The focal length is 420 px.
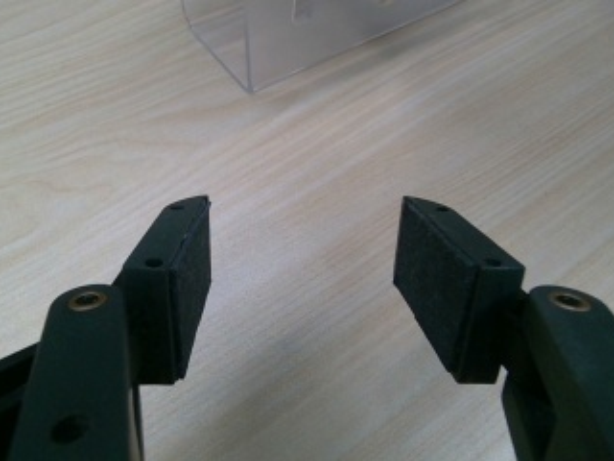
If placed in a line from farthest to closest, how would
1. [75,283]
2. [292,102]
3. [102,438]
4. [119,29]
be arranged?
[119,29], [292,102], [75,283], [102,438]

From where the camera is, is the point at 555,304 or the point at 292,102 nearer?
the point at 555,304

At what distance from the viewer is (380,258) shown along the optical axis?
0.512 feet

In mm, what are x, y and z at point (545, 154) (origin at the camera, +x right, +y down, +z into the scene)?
(104, -33, 189)

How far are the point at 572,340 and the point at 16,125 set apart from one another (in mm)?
211

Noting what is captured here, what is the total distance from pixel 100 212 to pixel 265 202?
2.53 inches

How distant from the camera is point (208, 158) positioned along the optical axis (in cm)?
17.4

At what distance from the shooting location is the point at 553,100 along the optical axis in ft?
0.68

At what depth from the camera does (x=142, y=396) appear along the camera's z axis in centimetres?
12.4

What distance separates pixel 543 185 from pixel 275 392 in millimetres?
139

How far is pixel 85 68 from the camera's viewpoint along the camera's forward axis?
19.8cm

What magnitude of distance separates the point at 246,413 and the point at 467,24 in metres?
0.23

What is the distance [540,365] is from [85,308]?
0.07m

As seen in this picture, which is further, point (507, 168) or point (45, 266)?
point (507, 168)

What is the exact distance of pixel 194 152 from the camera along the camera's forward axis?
0.574ft

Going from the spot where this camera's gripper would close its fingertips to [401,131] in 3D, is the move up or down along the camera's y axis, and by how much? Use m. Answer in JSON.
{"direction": "up", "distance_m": 0.046}

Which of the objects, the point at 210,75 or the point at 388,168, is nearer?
the point at 388,168

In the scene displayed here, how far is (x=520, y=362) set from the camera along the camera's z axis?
76 mm

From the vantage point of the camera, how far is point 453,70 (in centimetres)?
21.5

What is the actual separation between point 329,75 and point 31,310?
0.16 m

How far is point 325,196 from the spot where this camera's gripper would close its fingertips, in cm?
5.9

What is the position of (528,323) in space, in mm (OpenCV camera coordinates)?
(38, 16, 74)

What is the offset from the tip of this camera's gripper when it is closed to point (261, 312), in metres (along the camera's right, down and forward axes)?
(-0.018, 0.026, 0.029)

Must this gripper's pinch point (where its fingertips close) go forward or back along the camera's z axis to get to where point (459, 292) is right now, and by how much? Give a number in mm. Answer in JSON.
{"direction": "back", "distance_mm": 30}

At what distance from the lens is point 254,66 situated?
0.598ft

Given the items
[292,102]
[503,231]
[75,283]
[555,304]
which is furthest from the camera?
[292,102]

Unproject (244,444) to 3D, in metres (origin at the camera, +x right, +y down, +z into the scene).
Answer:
(-0.018, 0.063, 0.120)
